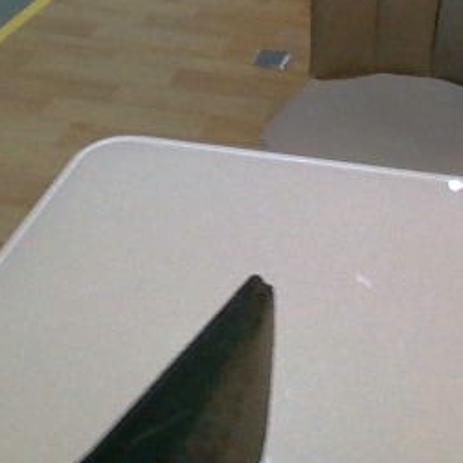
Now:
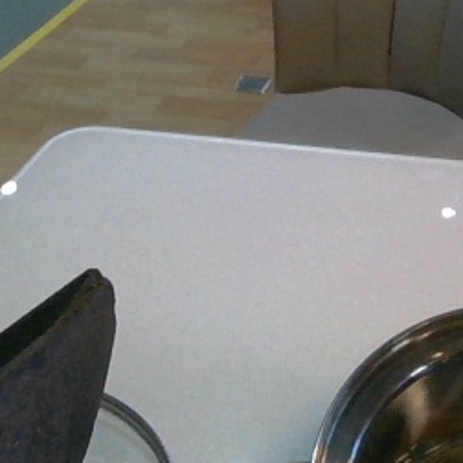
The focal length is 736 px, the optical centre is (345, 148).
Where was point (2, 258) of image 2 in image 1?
[33, 307]
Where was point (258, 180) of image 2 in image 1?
[330, 209]
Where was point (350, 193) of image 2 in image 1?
[440, 228]
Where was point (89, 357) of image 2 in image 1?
on the gripper
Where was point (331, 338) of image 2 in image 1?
[447, 431]
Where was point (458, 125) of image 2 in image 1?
out of view
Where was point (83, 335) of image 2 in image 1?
on the gripper
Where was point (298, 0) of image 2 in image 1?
out of view
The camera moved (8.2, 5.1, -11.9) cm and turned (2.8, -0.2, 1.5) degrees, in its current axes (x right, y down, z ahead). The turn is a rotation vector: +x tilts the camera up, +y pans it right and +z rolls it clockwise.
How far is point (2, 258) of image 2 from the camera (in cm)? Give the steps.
Same point in image 1: (33, 307)
Lens distortion: small
With the camera's turn undone = (33, 307) rotated by (-2.8, 0.2, -1.5) degrees = (37, 353)
Shift in y = 353 - 258 = 95 px
Pixels from centre = 353 - 148 = 205 px
Depth = (focal length * move down - pixels from centre * move ahead) / shift = (736 * 5.1 - 205 * (-11.9)) / 95 = (3753.6 - (-2439.5)) / 95 = 6193.1 / 95 = 65.2 cm
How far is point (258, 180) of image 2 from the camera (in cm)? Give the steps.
Same point in image 1: (330, 209)
Lens distortion: small
With the camera's turn undone = (330, 209) rotated by (-2.8, 0.2, -1.5) degrees = (335, 246)
Shift in x = 335 - 258 = 77 px
Pixels from centre = 335 - 345 = -10 px
Depth = (focal length * move right - pixels from centre * move ahead) / shift = (736 * 8.2 - (-10) * (-11.9)) / 77 = (6035.2 - 119) / 77 = 5916.2 / 77 = 76.8 cm
